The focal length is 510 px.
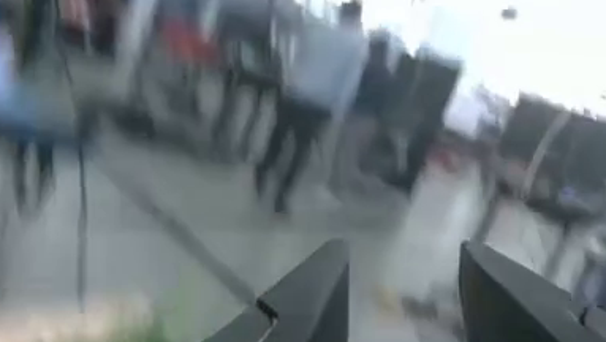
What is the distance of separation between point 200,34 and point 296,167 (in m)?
1.37

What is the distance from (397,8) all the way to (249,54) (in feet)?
4.25

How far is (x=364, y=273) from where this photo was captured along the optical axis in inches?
131.55

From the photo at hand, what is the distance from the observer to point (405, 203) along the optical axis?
162.44 inches

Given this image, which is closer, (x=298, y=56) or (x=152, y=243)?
(x=152, y=243)

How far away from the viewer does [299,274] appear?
0.284ft

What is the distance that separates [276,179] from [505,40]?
2145 mm

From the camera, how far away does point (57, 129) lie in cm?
87.6

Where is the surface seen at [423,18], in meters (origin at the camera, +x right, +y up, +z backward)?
(0.898, 1.133, -3.744)

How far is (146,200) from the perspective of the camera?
3.35m

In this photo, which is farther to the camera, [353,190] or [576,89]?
[353,190]

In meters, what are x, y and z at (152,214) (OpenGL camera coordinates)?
(-0.883, -0.260, -3.180)

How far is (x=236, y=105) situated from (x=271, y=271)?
192.3 cm

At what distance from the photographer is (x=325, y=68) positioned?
418.1 cm

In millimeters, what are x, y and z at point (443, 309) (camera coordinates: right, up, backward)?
(883, -865, -3138)

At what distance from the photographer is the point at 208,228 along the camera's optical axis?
10.640 ft

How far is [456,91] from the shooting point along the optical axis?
384.6 cm

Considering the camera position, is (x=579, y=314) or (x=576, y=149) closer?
(x=579, y=314)

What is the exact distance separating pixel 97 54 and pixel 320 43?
193.3 centimetres

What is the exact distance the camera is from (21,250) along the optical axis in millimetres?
2329

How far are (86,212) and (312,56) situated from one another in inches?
83.75

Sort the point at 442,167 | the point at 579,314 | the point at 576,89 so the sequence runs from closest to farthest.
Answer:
the point at 579,314
the point at 576,89
the point at 442,167

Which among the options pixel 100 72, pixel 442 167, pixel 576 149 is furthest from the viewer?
pixel 100 72
